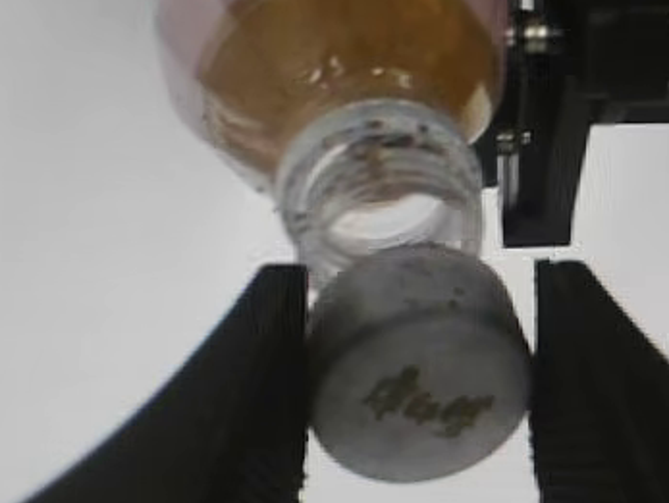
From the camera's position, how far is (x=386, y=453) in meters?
0.117

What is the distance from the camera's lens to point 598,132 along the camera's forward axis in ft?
1.340

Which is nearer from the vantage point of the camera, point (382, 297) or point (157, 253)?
point (382, 297)

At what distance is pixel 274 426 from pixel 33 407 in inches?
15.54

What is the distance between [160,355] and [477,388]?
0.361m

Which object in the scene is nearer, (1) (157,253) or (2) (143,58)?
(2) (143,58)

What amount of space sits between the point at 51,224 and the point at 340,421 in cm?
30.6

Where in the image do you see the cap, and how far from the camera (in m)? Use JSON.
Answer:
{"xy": [417, 365], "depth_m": 0.111}

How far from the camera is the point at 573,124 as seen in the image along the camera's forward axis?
0.198 meters

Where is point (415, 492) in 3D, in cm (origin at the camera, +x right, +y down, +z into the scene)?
(4.7, 13.7, 56.1)

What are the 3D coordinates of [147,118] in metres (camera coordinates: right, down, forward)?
(-0.071, -0.051, 0.370)

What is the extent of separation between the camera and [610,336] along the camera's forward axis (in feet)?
0.316

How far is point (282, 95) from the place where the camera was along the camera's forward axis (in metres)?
0.141

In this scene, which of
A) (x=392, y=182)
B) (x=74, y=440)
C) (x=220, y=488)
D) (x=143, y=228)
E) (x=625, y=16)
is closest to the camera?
(x=220, y=488)

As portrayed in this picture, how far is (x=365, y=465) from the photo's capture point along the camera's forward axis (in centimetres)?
11.9

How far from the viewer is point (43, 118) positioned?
1.192 ft

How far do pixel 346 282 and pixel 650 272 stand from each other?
1.289 ft

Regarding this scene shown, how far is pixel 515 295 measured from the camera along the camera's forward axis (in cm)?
46.4
